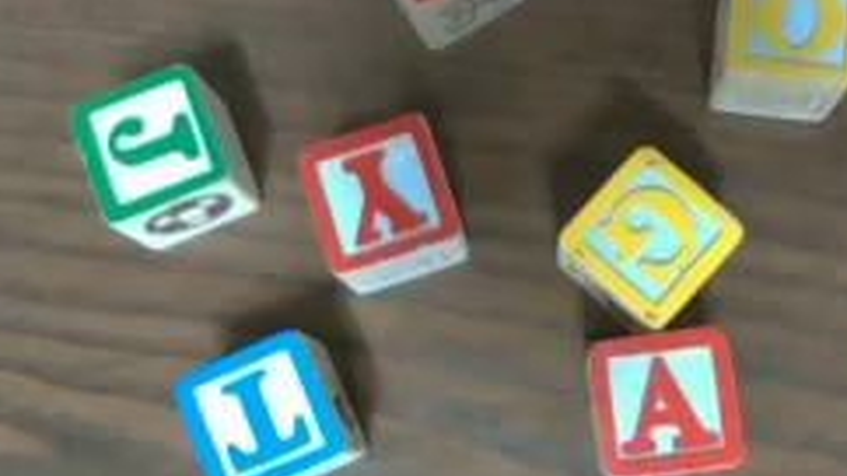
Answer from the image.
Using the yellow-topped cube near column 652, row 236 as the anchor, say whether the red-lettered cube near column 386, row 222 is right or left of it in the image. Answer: left
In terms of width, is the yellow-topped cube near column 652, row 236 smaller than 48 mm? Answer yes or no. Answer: yes
